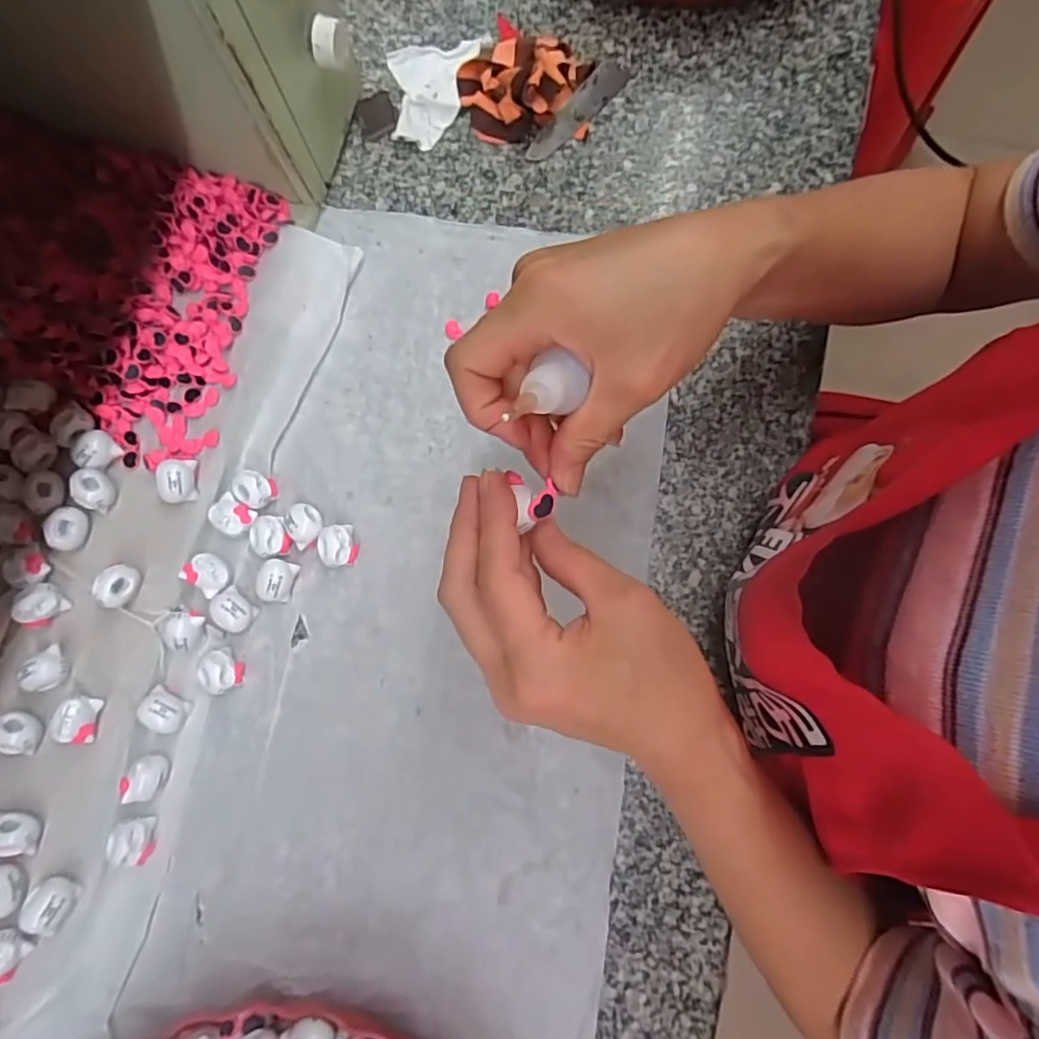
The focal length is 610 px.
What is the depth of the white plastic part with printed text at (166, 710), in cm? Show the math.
Edges: (143, 698), (183, 726)
Real size ≈ 2.9 cm
Size in the image = √((183 − 143)² + (726 − 698)²) = 49 px
Distance from the camera = focal length × real size / size in the image = 610 × 2.9 / 49 = 36.1 cm
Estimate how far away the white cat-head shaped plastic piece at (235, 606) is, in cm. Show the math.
Edges: (215, 595), (247, 630)
Real size ≈ 2.9 cm
Size in the image = √((247 − 215)² + (630 − 595)²) = 47 px
Distance from the camera = focal length × real size / size in the image = 610 × 2.9 / 47 = 37.6 cm
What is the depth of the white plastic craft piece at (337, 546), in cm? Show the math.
Edges: (335, 524), (335, 568)
Real size ≈ 2.8 cm
Size in the image = 568 − 524 = 44 px
Distance from the camera = focal length × real size / size in the image = 610 × 2.8 / 44 = 38.8 cm
